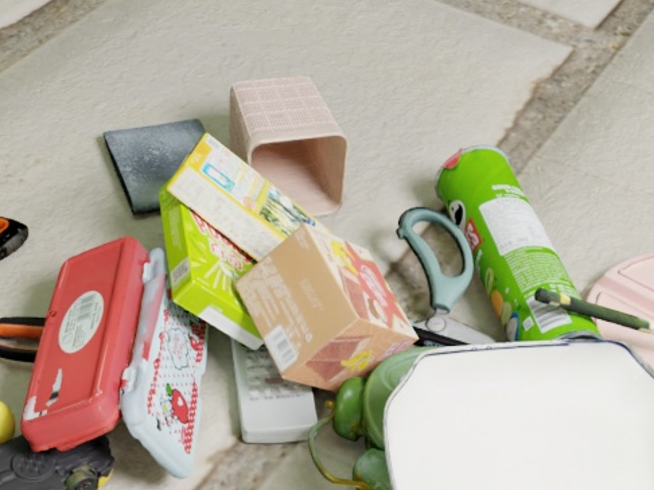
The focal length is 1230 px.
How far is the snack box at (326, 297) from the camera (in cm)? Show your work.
Opposite edges: (285, 238), (362, 375)
Physical size ≈ 12.0 cm
Size in the image = √((362 - 285)² + (375 - 238)²) = 157 px
Distance from the camera = focal length · physical size / size in the image = 1230 · 12.0 / 157 = 94.0 cm
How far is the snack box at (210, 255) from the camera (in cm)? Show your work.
Opposite edges: (168, 183), (258, 348)
Physical size ≈ 15.0 cm
Size in the image = √((258 - 168)² + (348 - 183)²) = 188 px
Distance from the camera = focal length · physical size / size in the image = 1230 · 15.0 / 188 = 98.1 cm
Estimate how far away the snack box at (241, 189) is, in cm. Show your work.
Opposite edges: (183, 160), (285, 239)
Physical size ≈ 10.6 cm
Size in the image = √((285 - 183)² + (239 - 160)²) = 129 px
Distance from the camera = focal length · physical size / size in the image = 1230 · 10.6 / 129 = 101.1 cm
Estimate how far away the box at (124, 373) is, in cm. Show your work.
Opposite edges: (160, 250), (162, 468)
Physical size ≈ 16.4 cm
Size in the image = √((162 - 160)² + (468 - 250)²) = 218 px
Distance from the camera = focal length · physical size / size in the image = 1230 · 16.4 / 218 = 92.5 cm
